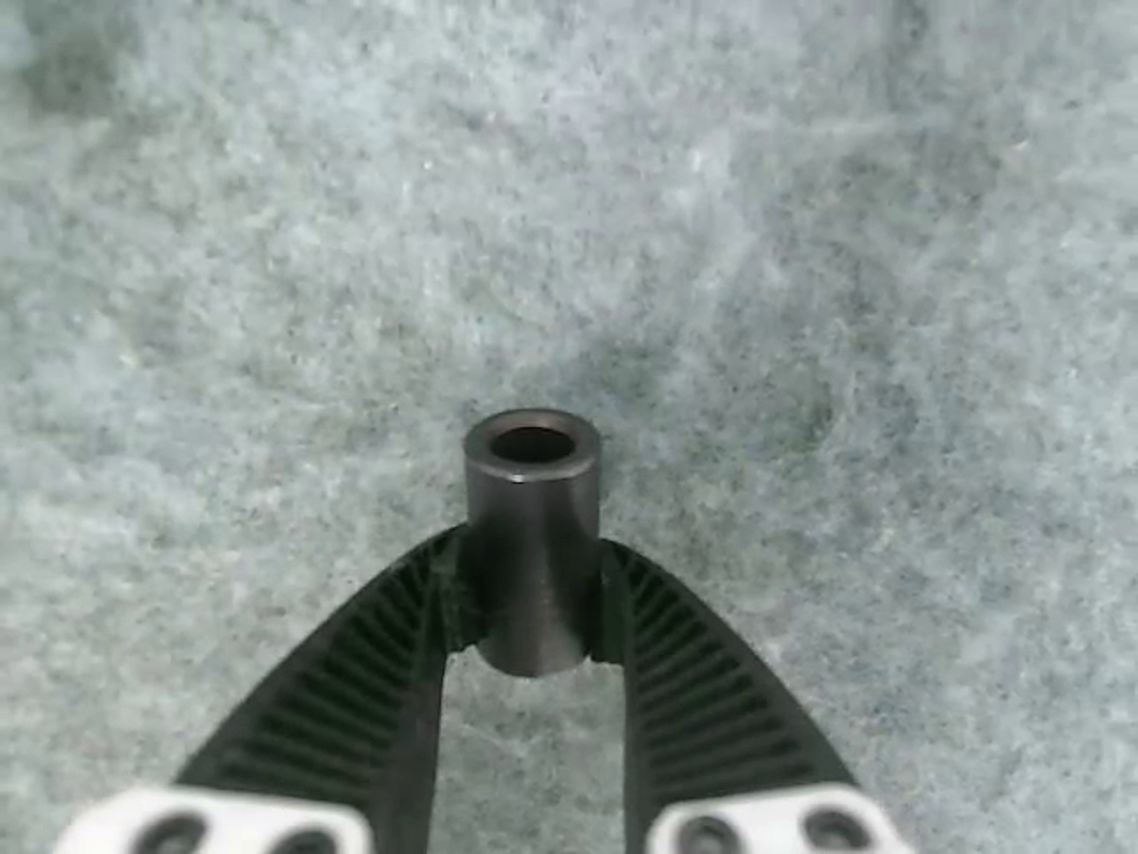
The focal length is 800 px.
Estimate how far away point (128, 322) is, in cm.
12.8
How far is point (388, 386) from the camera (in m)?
0.13
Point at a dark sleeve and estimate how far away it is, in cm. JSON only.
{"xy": [530, 515], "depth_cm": 10.6}
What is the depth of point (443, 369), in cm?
13.5
